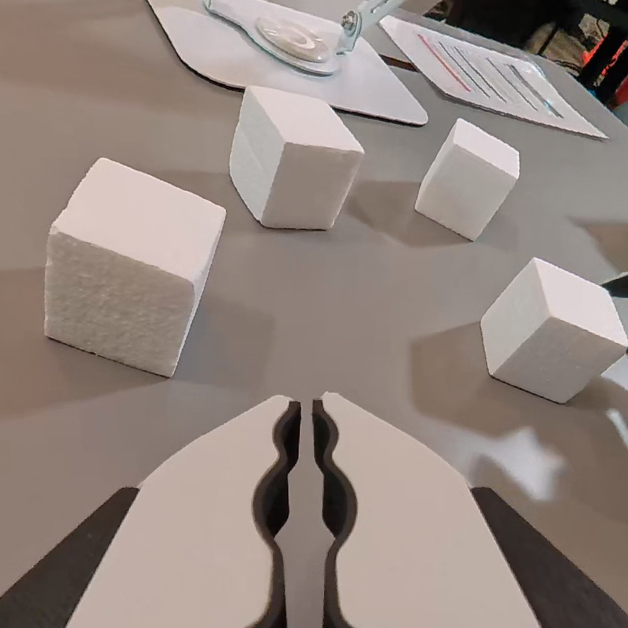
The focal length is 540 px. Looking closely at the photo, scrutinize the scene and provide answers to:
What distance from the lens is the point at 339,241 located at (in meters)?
0.337

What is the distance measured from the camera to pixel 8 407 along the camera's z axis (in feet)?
0.585

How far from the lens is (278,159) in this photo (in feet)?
0.952

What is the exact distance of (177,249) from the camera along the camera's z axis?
0.192 metres

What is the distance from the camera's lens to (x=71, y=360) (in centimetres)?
20.3

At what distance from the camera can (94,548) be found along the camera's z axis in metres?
0.076

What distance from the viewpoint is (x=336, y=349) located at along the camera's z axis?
26.5cm
